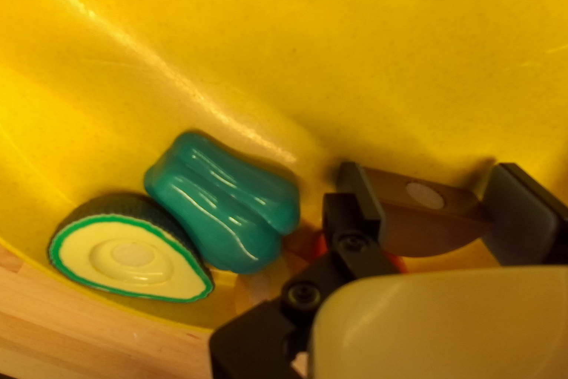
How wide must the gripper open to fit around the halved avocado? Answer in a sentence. It measures about 5.0 cm.
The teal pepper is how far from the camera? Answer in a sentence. It's about 13.9 cm away.
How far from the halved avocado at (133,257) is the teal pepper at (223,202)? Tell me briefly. Just about 4.3 cm.
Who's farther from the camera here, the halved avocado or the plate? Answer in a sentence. The halved avocado is further away.
